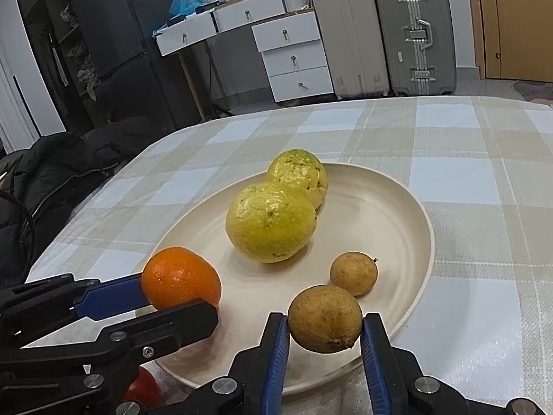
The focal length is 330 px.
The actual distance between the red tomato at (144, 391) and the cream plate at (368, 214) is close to 7.4 in.
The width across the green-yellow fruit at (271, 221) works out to 2.1 in.
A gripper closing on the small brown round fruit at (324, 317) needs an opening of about 1.1 in.
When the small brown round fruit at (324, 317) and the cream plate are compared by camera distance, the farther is the cream plate.
